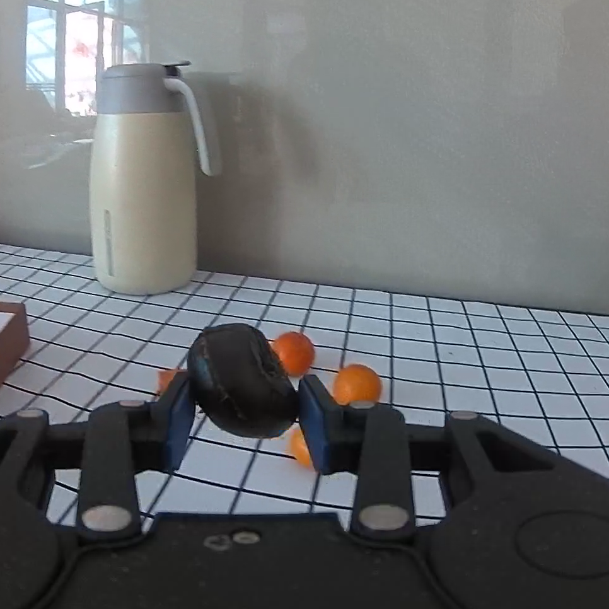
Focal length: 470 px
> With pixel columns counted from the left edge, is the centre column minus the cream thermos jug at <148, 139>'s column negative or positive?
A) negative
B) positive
B) positive
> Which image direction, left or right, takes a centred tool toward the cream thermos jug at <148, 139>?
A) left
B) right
A) left
